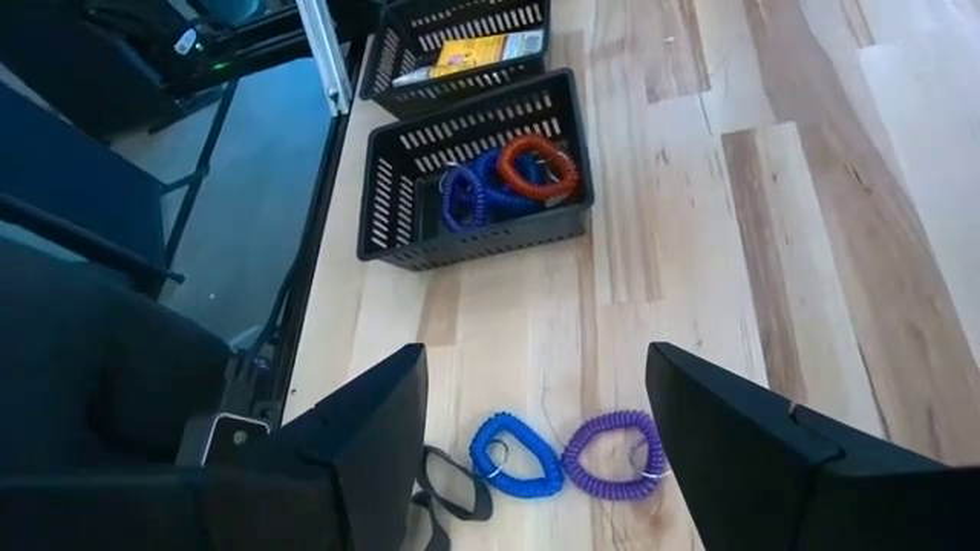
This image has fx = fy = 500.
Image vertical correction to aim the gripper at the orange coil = Up
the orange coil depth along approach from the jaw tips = 0.27 meters
